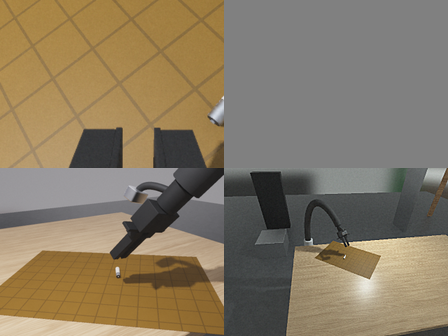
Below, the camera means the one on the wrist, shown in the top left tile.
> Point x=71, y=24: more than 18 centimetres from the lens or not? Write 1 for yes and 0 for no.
1
